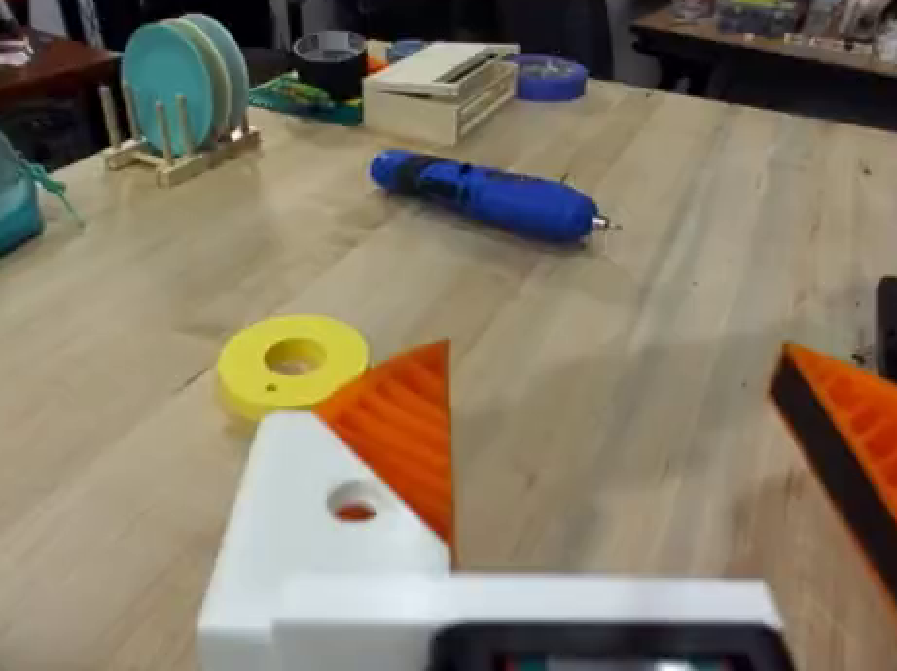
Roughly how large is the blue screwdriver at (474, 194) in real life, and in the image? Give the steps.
Actual span: about 22.0 cm
Edges: (369, 171), (614, 226)
Apparent span = sqrt((614 - 369)^2 + (226 - 171)^2) = 251 px
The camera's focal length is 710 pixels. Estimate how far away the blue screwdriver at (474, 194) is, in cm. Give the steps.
Distance = focal length * actual span / apparent span = 710 * 22.0 / 251 = 62.2 cm
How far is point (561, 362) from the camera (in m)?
0.46
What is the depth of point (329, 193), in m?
0.65
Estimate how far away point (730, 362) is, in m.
0.47
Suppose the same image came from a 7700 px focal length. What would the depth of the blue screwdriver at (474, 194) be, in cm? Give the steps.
Distance = focal length * actual span / apparent span = 7700 * 22.0 / 251 = 674.9 cm
